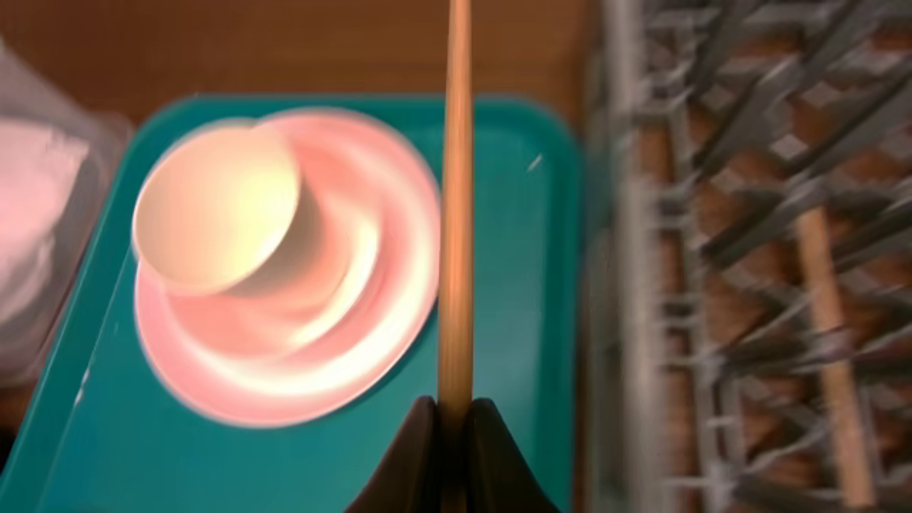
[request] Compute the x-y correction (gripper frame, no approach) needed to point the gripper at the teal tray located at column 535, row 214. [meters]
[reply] Right 0.05 m, then down 0.02 m.
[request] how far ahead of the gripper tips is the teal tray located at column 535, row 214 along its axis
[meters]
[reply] 0.19 m.
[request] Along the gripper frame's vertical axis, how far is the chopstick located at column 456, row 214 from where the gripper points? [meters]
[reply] Up 0.04 m.
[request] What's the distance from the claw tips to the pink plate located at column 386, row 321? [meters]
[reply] 0.16 m.
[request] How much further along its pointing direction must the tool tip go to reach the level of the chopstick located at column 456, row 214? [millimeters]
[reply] 23 mm.
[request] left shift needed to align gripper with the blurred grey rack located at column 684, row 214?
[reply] No.
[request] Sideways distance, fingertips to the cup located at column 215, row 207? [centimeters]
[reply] Left 10 cm.
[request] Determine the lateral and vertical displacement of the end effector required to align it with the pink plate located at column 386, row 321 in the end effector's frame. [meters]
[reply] Left 0.04 m, then down 0.06 m.
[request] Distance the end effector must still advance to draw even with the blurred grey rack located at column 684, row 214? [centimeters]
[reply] 16 cm.
